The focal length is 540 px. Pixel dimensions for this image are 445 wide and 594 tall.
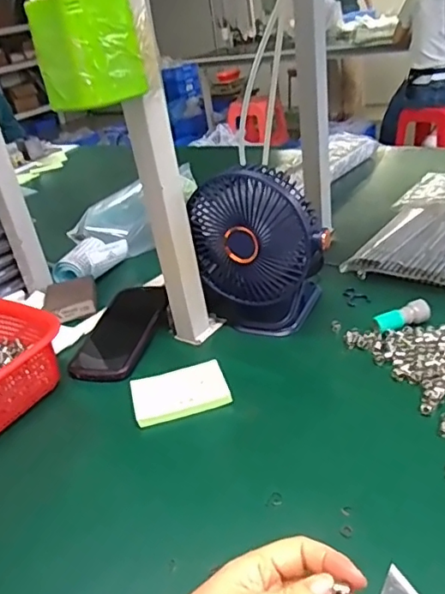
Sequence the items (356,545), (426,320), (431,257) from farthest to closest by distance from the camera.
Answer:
(431,257) → (426,320) → (356,545)

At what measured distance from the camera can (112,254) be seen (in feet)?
2.890

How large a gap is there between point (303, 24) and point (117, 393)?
542 mm

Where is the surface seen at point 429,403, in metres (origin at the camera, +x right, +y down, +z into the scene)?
(0.190, 0.097, 0.491)

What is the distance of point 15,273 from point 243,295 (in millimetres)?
395

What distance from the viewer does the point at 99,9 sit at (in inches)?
17.55

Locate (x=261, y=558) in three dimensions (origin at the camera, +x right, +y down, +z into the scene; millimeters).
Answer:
(23, 150, 300)

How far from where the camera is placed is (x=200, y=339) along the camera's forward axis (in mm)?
652

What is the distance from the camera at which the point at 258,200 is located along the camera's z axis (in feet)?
1.938

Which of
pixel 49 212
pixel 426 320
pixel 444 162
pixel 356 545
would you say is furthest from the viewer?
pixel 49 212

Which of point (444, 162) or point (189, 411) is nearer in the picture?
point (189, 411)

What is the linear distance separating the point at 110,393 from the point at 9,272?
33.8 cm

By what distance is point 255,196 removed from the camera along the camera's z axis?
58.8 cm

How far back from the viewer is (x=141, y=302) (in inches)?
28.77

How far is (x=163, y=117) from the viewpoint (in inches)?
21.55

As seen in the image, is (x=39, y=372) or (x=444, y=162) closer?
(x=39, y=372)

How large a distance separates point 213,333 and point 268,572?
1.281 ft

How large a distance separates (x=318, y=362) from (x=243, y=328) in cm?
11.5

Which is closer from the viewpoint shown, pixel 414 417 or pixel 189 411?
pixel 414 417

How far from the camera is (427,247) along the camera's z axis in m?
0.745

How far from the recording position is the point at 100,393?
22.98 inches

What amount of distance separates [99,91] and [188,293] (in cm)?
24.3

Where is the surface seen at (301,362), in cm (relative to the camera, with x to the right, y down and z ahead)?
(8.7, 7.3, 59.6)
